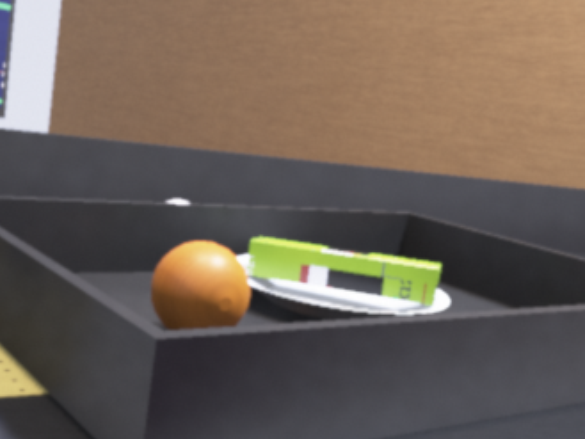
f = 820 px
point (256, 365) camera range ... 44 centimeters
point (454, 418) camera range ... 56 centimeters
point (390, 422) camera range ... 52 centimeters
point (429, 231) camera range ... 104 centimeters
point (479, 297) camera range ... 97 centimeters
point (278, 347) camera range ... 45 centimeters
